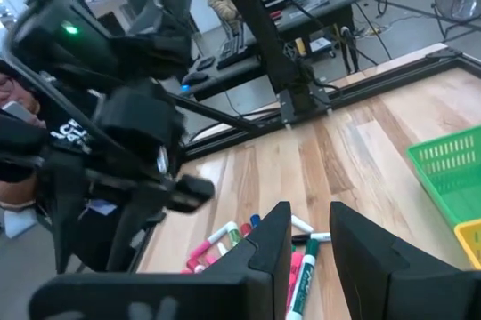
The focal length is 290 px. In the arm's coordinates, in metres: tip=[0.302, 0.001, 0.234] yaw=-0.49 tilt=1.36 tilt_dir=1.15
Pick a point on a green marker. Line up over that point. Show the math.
Green marker: pixel (303, 271)
Going straight down, the gripper lands: below the picture
Error right in the picture ≈ -0.058 m
Error up in the picture ≈ 0.148 m
Picture right, in the arm's axes = (cos(yaw), sin(yaw)) = (cos(-0.49), sin(-0.49)) = (0.882, -0.471)
Picture up, in the arm's axes = (-sin(yaw), cos(yaw)) = (0.471, 0.882)
Move = error right × picture right + error up × picture up = -0.058 × (0.882, -0.471) + 0.148 × (0.471, 0.882) = (0.019, 0.158) m
Target = tip + move = (0.302, 0.001) + (0.019, 0.158) = (0.321, 0.159) m
Distance to move = √(0.019² + 0.158²) = 0.159 m
Lined up already (within 0.02 m)? 0.159 ≥ 0.02, so no
